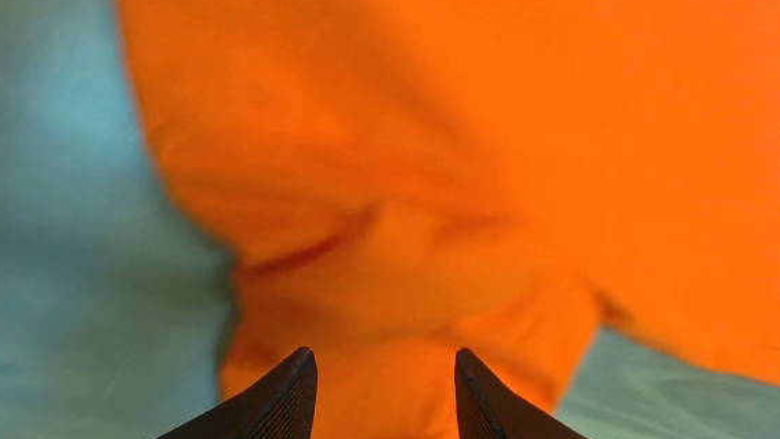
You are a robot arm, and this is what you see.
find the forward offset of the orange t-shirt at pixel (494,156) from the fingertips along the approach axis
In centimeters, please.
about 11 cm
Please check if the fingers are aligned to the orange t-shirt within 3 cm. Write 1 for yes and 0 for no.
0
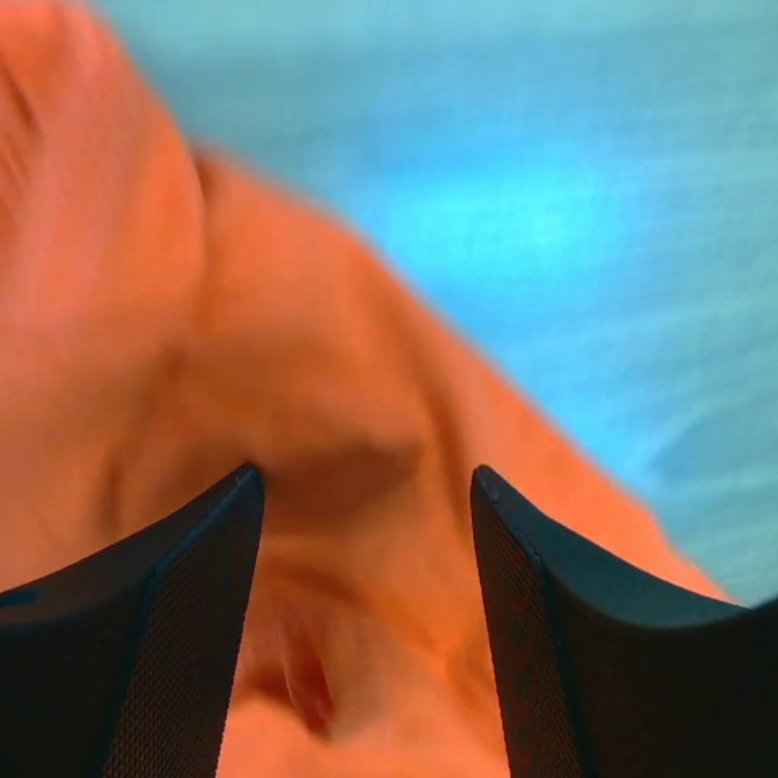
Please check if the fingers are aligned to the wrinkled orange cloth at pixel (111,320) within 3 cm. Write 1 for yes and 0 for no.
0
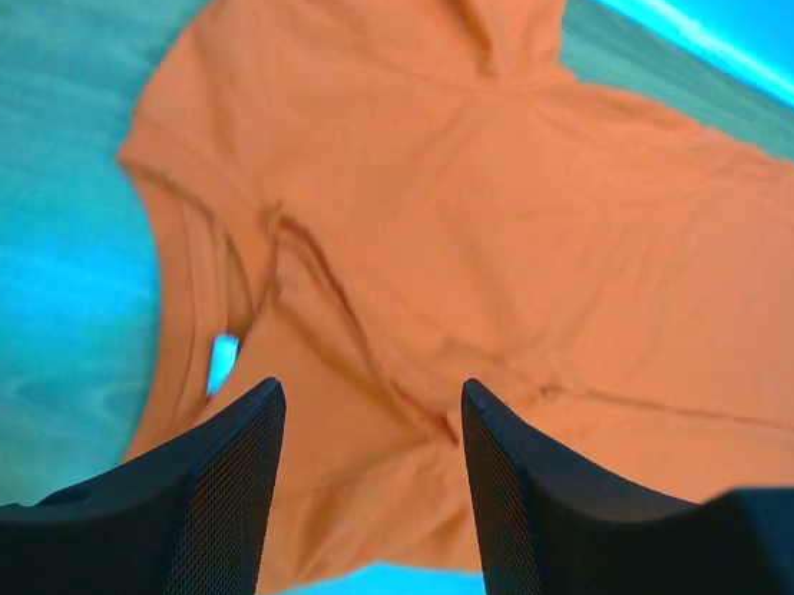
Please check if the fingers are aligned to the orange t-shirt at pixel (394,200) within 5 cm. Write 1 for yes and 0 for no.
0
